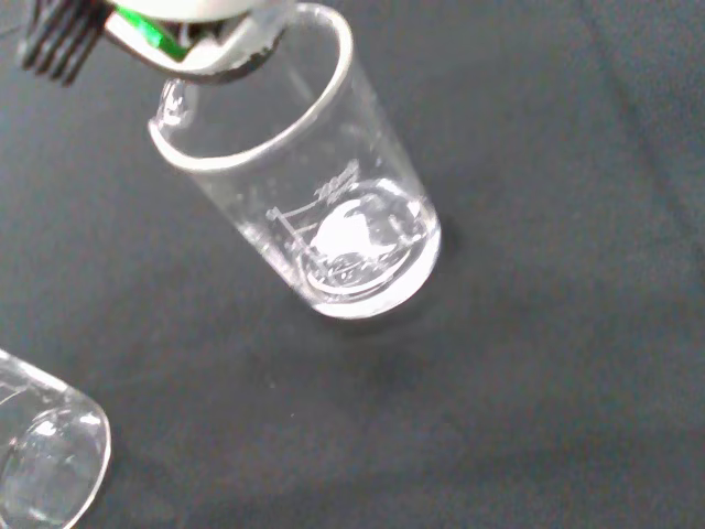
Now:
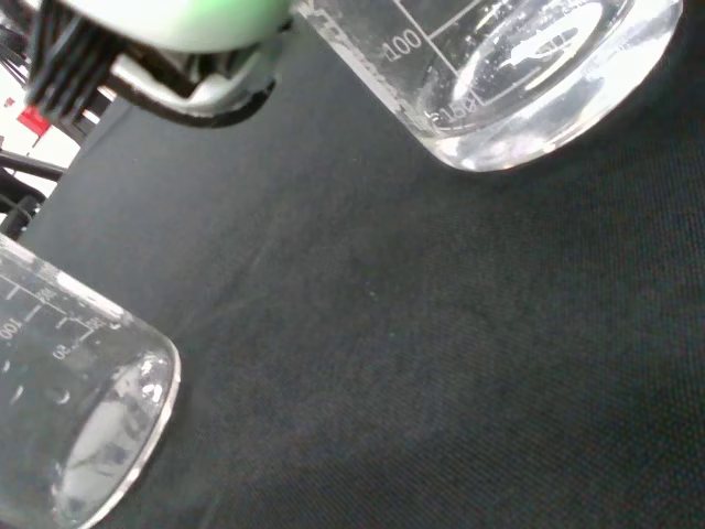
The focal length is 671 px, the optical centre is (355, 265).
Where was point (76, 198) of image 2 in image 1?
out of view
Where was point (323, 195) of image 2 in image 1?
[209, 296]
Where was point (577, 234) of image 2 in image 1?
[393, 372]
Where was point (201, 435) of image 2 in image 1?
[148, 473]
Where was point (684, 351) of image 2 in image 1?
[442, 441]
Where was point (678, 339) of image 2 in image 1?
[440, 435]
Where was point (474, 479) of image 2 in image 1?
[353, 498]
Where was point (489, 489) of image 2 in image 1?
[362, 503]
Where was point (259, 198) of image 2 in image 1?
[139, 279]
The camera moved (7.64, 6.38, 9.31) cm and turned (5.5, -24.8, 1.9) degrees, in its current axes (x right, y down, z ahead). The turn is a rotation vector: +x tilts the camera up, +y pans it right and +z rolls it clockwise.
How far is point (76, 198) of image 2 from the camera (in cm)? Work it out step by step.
Match in image 1: out of view, so can't triangulate
Depth by eye ≈ 53.4 cm
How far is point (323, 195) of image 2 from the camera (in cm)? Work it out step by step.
Match in image 1: (209, 296)
Lens distortion: small
With the camera's turn undone = (209, 296) rotated by (-5.5, 24.8, -1.9) degrees = (507, 362)
Disparity in x = 507 - 323 = 184 px
Pixels from centre = 507 - 355 = 152 px
Depth = (focal length · move right - pixels from centre · move ahead) / disparity = (671 · 7.64 - 152 · 9.31) / 184 = (5126.44 - 1415.12) / 184 = 3711.32 / 184 = 20.2 cm
